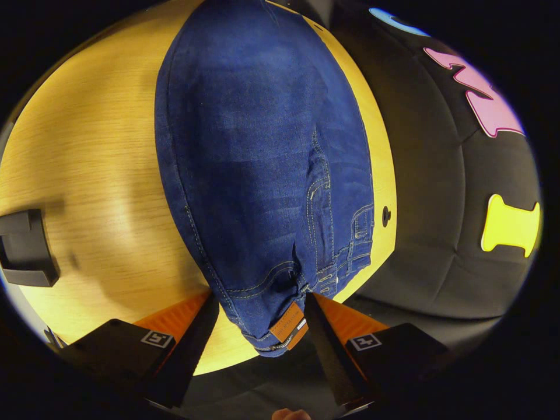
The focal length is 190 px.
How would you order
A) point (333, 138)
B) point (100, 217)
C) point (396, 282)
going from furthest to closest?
point (396, 282) > point (333, 138) > point (100, 217)

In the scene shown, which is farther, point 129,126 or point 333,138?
point 333,138

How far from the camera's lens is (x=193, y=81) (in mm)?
93

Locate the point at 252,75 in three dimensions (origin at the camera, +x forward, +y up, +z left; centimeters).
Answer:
(11.7, 12.9, 1.9)

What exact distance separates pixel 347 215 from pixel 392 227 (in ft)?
1.007

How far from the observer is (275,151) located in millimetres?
135

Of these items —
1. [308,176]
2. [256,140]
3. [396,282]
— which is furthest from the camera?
[396,282]

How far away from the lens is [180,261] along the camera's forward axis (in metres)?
0.103

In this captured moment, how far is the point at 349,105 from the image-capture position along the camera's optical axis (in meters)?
0.262

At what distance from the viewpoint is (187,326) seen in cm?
7.1

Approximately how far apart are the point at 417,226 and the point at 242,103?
50.2cm

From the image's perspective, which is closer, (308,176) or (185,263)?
(185,263)

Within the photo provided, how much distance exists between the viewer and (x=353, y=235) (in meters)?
0.244

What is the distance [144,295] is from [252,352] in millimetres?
139

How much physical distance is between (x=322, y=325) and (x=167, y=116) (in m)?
0.177

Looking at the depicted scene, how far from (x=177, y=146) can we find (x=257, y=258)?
0.100 m

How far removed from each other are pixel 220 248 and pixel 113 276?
2.96 inches

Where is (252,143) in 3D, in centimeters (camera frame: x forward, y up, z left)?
(12.4, 5.4, 1.9)

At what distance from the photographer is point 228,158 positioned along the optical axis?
0.115 metres

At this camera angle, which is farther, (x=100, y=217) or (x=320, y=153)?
(x=320, y=153)

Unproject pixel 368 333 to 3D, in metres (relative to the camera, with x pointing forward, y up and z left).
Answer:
(0.070, -0.073, -0.049)

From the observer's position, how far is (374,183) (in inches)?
12.70

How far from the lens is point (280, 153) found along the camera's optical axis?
13.8cm
